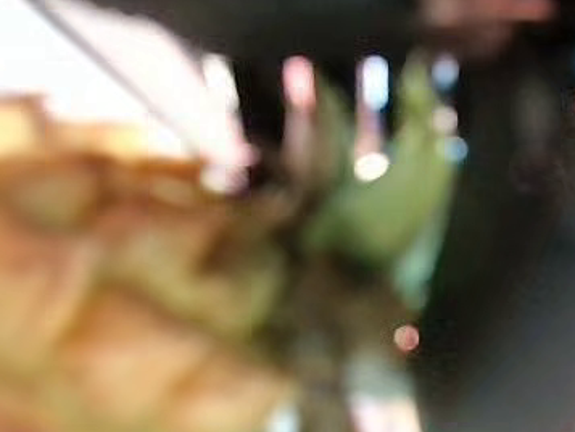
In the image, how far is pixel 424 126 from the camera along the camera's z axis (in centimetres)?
9.0

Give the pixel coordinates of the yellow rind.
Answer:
[33,334]

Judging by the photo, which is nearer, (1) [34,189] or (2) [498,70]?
(2) [498,70]

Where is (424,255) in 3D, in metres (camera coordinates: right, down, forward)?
(0.024, 0.007, 0.085)

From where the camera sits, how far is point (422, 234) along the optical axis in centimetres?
9.0

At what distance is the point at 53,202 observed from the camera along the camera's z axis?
0.260ft

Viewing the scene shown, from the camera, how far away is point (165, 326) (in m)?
0.076

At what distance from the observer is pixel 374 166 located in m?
0.092

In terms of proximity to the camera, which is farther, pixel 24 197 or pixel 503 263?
pixel 24 197

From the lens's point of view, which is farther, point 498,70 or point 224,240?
point 224,240

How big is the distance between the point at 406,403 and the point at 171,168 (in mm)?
57

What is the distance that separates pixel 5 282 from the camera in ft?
0.238

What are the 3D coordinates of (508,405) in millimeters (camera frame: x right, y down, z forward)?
(29, 25, 61)

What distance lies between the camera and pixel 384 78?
86mm

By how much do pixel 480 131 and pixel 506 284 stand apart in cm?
1.9

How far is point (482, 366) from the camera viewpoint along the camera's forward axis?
5.9 centimetres

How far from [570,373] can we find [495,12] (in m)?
0.044
